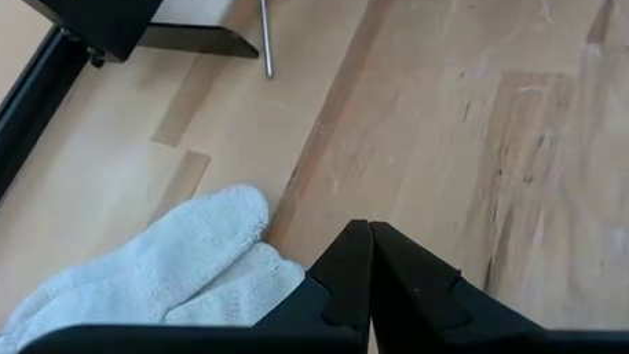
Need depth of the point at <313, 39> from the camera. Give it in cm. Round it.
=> Roughly 23 cm from the viewpoint.
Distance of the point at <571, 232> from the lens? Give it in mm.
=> About 134 mm.
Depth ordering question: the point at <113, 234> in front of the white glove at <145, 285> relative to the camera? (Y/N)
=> N
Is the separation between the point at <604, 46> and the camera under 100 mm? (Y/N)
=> N
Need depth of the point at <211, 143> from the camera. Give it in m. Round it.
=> The depth is 0.22 m.
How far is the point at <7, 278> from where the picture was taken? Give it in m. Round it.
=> Looks like 0.24 m.
